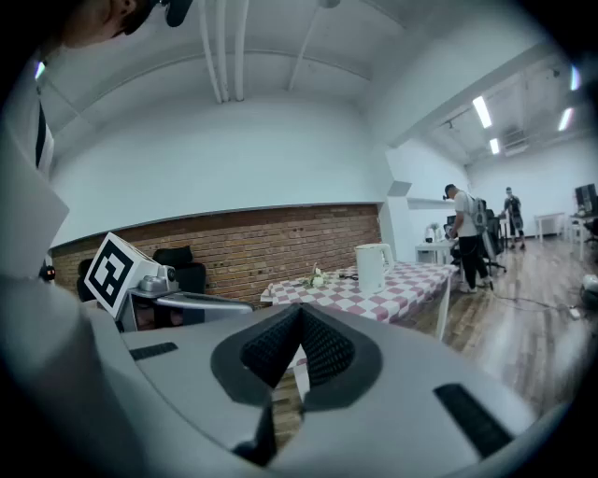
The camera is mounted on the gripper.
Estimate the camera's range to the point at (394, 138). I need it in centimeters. 128.5cm from the camera.
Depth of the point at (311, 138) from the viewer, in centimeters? Around 136.6cm.
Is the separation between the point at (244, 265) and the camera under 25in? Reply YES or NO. NO
